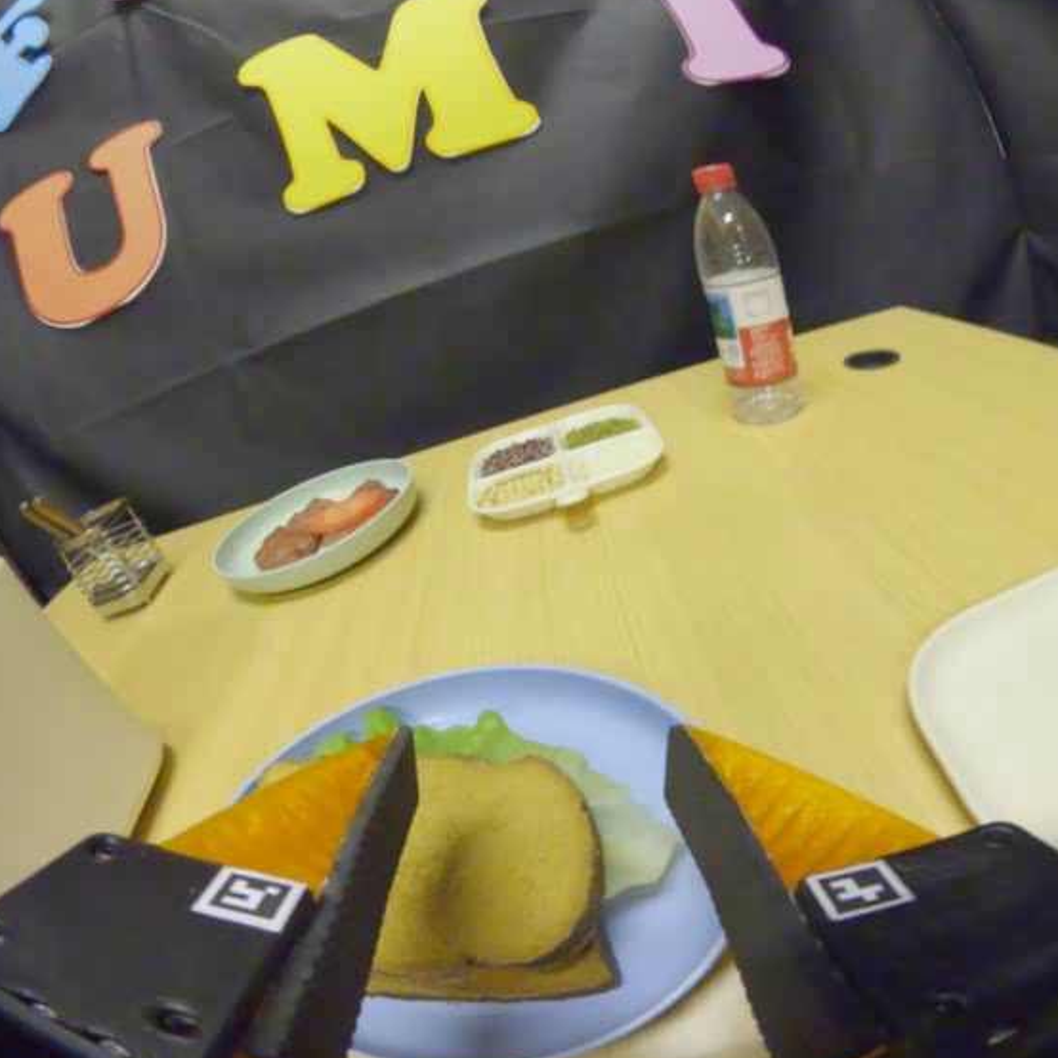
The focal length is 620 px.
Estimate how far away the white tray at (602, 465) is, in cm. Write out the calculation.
Actual size ≈ 17.3 cm
Edges: (467, 491), (659, 434)
Apparent size = √((659 − 467)² + (491 − 434)²) = 200 px
Distance from the camera = focal length × actual size ÷ apparent size = 620 × 17.3 ÷ 200 = 53.6 cm
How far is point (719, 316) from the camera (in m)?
0.471
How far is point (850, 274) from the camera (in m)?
0.791
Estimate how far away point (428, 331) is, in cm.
78.5
